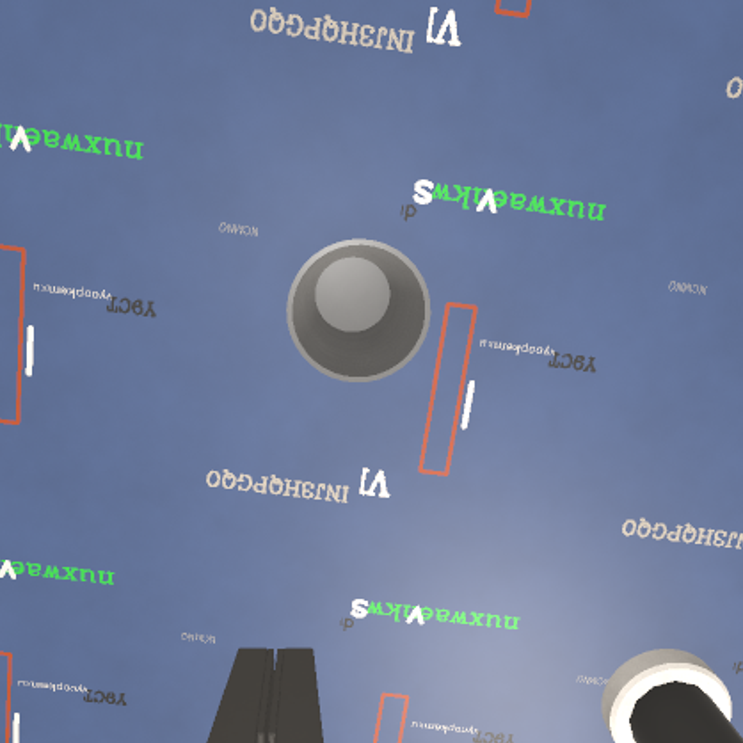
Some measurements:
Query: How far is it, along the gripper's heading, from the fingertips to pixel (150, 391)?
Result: 14.1 inches
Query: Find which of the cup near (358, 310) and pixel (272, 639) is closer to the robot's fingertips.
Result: the cup near (358, 310)
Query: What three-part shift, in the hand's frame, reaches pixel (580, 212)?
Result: 6.7 inches right / 2.5 inches up / 14.5 inches forward
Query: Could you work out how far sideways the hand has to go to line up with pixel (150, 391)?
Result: 4.4 inches left
